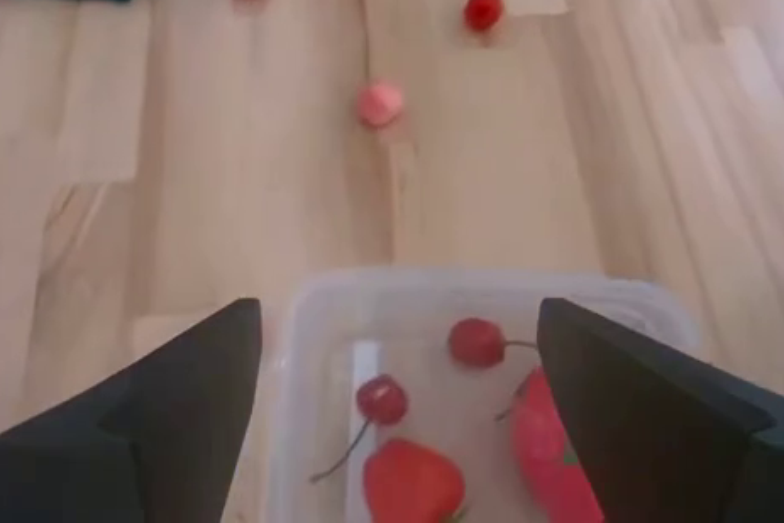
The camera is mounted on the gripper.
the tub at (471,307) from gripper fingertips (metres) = 0.179
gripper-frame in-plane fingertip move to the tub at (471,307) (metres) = 0.048 right, 0.083 down
